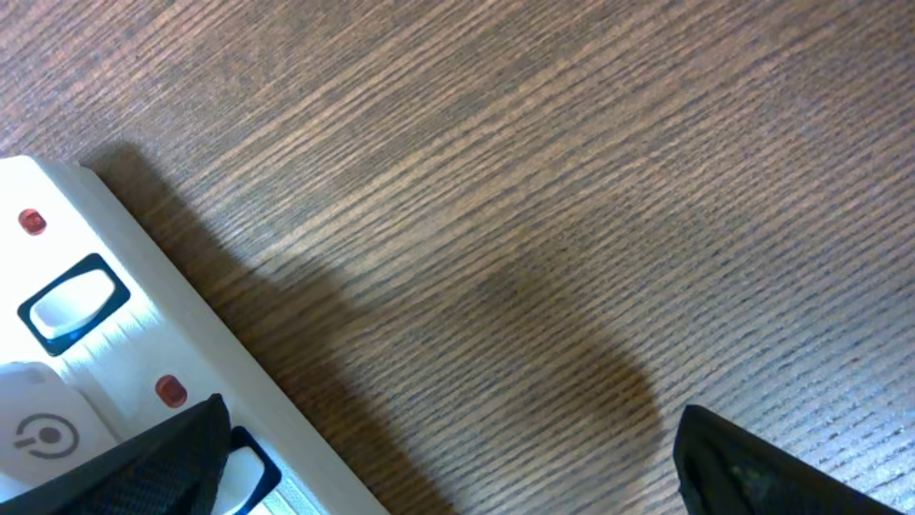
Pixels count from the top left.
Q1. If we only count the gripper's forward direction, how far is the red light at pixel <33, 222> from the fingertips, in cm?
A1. 2.7

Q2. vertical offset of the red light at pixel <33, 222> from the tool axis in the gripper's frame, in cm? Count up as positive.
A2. +3.4

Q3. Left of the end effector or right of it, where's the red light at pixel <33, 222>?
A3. left

